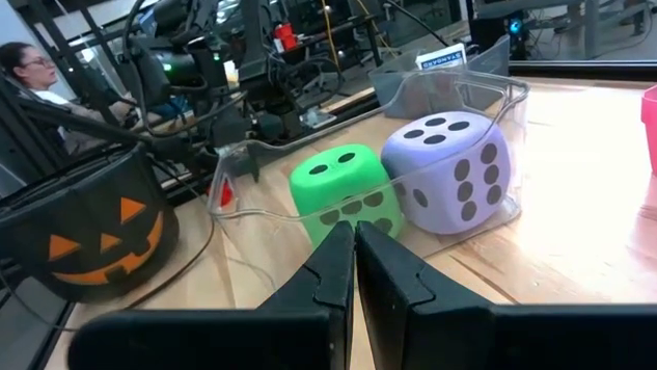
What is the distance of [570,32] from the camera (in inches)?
106.70

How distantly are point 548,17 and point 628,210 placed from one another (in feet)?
11.21

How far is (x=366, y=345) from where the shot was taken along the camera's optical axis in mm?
231

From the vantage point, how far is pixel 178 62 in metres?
0.41

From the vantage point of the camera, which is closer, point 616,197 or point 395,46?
point 616,197

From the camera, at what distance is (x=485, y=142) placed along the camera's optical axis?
0.25 m

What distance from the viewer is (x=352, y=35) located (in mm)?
4148

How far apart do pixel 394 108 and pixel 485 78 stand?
266 mm

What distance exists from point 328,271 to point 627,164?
344mm

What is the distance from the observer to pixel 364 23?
4.10m

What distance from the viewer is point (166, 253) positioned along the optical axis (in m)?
0.40

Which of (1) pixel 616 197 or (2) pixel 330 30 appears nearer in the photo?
(1) pixel 616 197

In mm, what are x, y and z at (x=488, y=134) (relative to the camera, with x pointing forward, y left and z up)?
(250, -119, 38)

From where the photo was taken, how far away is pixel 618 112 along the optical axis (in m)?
0.37

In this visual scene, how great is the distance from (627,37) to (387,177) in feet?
11.48

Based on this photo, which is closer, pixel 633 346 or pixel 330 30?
pixel 633 346

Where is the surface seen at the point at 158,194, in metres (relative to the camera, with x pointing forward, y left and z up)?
(0.386, 0.196, -0.011)
